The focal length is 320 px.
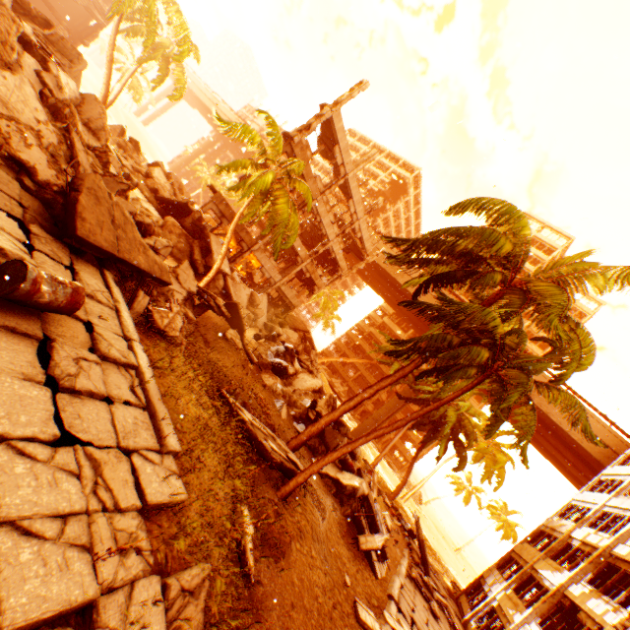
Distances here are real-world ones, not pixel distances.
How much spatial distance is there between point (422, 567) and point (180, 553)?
2333cm

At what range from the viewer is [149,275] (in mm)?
9195

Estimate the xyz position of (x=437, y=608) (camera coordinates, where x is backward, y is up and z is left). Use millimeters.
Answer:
(-15625, -14575, -6079)

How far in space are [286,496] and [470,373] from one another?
6163 mm

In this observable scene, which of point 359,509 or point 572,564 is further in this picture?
point 572,564

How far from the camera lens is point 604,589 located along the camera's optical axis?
13898mm

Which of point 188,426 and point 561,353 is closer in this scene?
point 188,426

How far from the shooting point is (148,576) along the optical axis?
3.50 meters

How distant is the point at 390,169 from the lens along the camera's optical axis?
68812mm

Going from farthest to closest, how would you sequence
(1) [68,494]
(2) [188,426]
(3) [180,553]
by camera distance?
(2) [188,426] > (3) [180,553] > (1) [68,494]

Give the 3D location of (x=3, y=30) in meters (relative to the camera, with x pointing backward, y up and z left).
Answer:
(-8.35, 7.56, 8.26)

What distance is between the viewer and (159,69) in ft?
83.9

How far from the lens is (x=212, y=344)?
14148 millimetres

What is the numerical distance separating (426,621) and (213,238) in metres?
22.2

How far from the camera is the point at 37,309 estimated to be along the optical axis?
446cm

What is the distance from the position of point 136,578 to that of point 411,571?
1799cm

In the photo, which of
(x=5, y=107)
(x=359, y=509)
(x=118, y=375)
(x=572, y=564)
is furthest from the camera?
(x=572, y=564)

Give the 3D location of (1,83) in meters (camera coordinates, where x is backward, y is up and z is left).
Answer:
(-7.38, 5.43, 7.34)

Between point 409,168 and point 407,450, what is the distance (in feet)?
191

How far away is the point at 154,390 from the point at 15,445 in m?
2.68

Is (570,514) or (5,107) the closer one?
(5,107)

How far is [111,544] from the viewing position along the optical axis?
3.33 metres

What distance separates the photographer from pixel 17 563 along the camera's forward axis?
102 inches
